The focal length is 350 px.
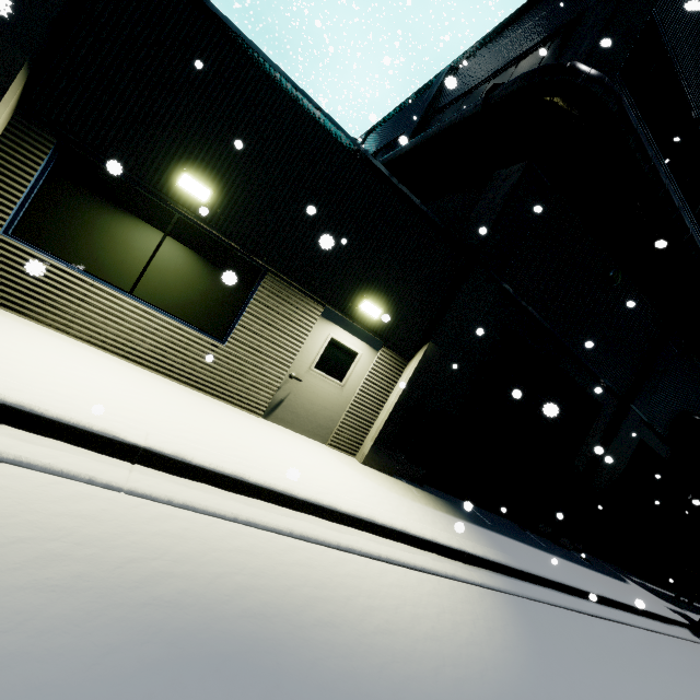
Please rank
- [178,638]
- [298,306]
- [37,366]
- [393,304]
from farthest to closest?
1. [393,304]
2. [298,306]
3. [37,366]
4. [178,638]

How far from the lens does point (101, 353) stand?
5.05 metres

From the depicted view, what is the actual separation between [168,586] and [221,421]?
2.87 meters

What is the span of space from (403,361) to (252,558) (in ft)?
16.4

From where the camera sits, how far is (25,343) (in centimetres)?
400

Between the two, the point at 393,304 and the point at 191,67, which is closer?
the point at 191,67

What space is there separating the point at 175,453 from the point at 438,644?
10.2ft

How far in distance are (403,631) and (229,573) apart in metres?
1.73

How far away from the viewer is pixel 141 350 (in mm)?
5371

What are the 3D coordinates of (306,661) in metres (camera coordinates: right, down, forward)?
(-0.30, 2.13, 2.40)

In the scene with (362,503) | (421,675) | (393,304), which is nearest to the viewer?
(421,675)

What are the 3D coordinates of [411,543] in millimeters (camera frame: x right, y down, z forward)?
(886, 2766, 5016)

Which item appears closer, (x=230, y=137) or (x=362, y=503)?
(x=362, y=503)

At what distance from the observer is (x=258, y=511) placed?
369 centimetres

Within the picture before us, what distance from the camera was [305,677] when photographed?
2.28m

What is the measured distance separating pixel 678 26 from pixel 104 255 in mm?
14144

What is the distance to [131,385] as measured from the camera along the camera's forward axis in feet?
14.9

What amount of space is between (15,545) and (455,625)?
4.04 metres

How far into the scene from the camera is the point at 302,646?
2.49 metres

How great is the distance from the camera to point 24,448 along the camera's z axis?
107 inches

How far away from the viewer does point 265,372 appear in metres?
6.23

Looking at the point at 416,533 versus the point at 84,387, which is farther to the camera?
the point at 416,533

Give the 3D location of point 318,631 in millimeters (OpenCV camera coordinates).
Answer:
(-240, 2170, 2697)
